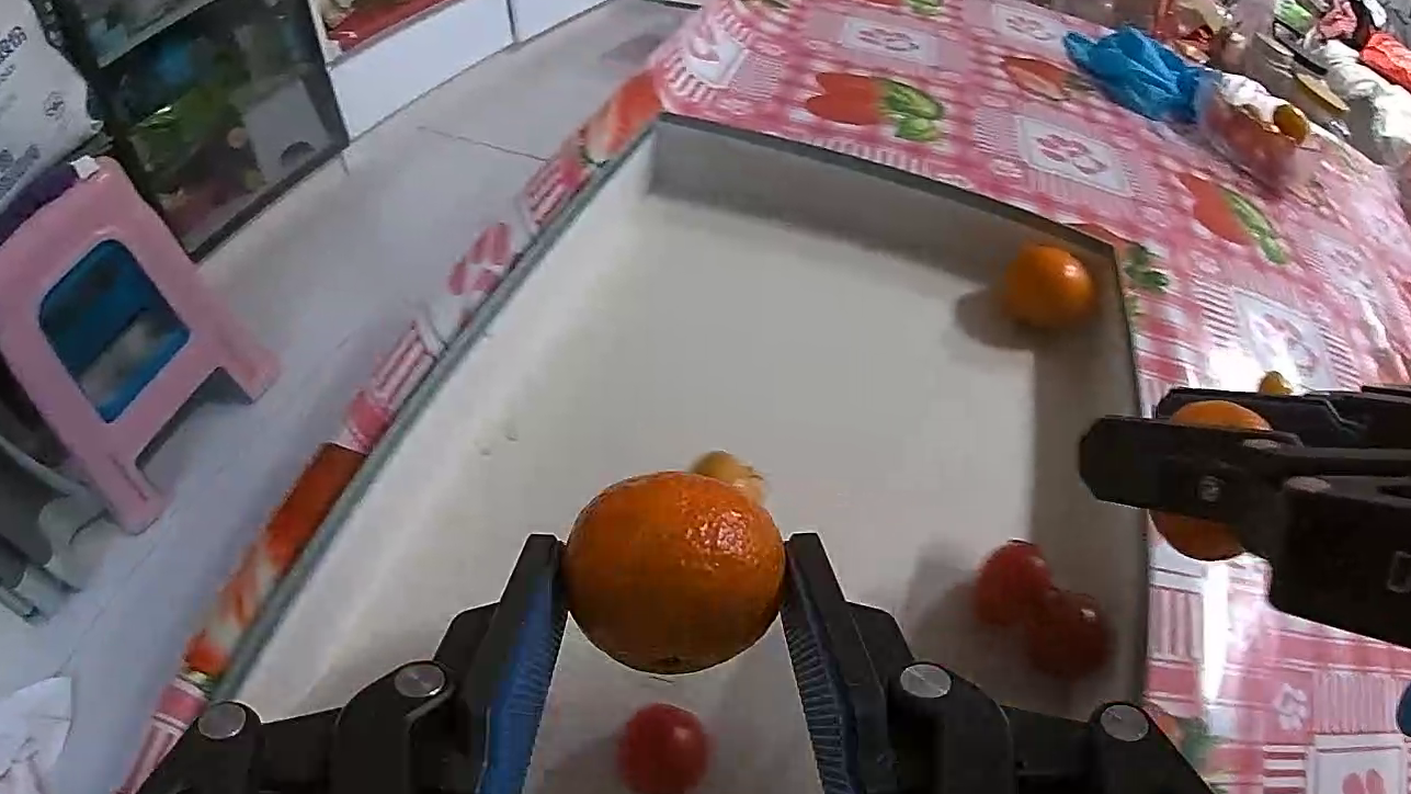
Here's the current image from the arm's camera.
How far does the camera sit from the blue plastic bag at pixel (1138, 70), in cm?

About 39.8cm.

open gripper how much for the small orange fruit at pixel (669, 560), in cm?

About 3.6cm.

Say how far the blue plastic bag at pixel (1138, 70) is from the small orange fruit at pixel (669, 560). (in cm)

About 54.2cm.

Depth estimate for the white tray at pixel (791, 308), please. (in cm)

About 25.6cm.

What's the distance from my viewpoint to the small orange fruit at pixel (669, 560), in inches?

About 4.0in.

